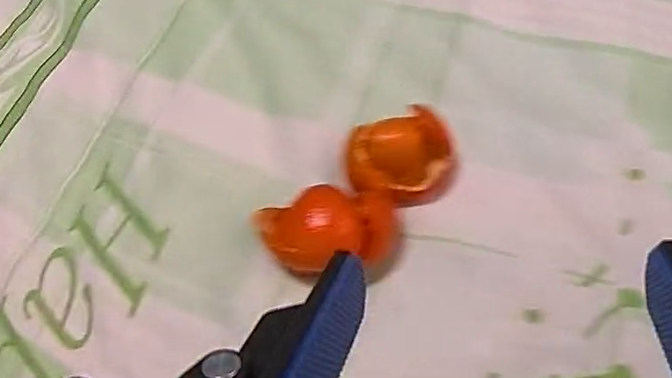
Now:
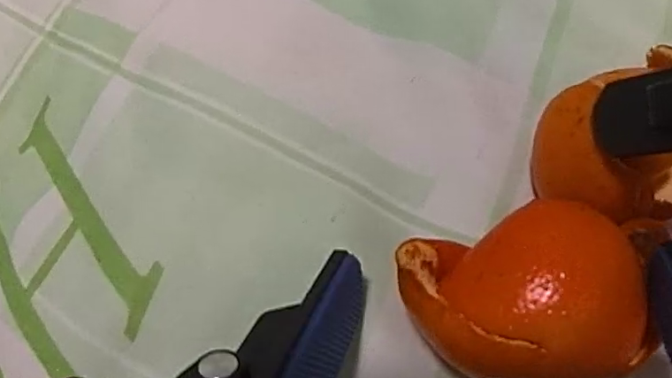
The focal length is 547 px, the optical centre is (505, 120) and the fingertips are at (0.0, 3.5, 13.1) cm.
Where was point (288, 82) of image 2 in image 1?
[225, 143]
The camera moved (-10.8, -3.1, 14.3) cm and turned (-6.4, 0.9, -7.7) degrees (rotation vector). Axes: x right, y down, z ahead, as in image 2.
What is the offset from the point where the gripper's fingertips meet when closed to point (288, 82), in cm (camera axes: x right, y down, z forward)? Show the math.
In image 1: (225, 143)
Lens distortion: too large to triangulate
Depth ≈ 15.2 cm
Right of the camera ≈ -6.4 cm
Down from the camera ≈ -1.1 cm
From the fingertips = (right, down, depth) - fingertips = (-6.4, -1.1, 15.2) - (0.0, 3.5, 13.1) = (-6.4, -4.6, 2.1) cm
Is that point where the fingertips would close? no
